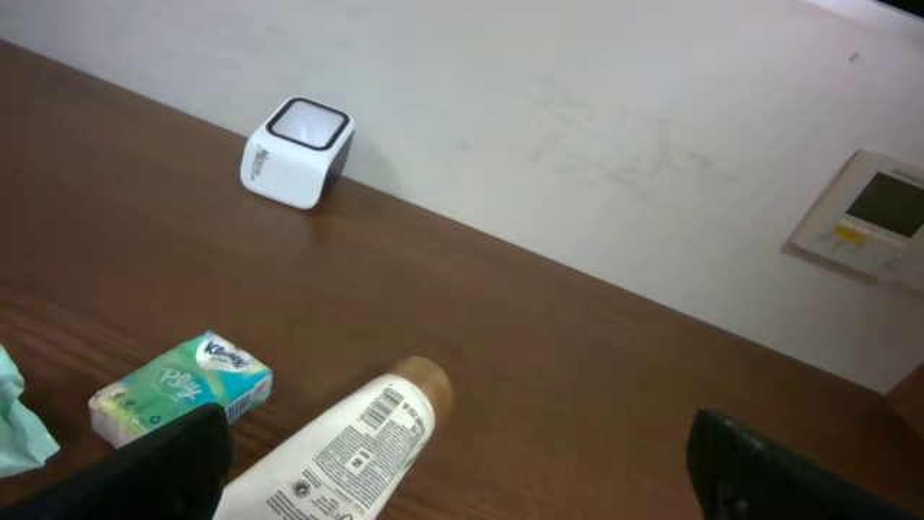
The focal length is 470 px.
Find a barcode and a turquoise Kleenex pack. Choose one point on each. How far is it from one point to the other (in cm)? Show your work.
Barcode: pixel (390, 397), depth ~ 26.6 cm
Turquoise Kleenex pack: pixel (207, 373), depth ~ 26.0 cm
Difference across the image ~ 10.3 cm
Depth difference = 26.6 - 26.0 = 0.6 cm
Distance = sqrt(difference across the image**2 + depth difference**2) = sqrt(10.3**2 + 0.6**2) = 10.3 cm
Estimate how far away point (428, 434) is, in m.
0.273
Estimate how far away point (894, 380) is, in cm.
61.8
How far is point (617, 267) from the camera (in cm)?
62.6
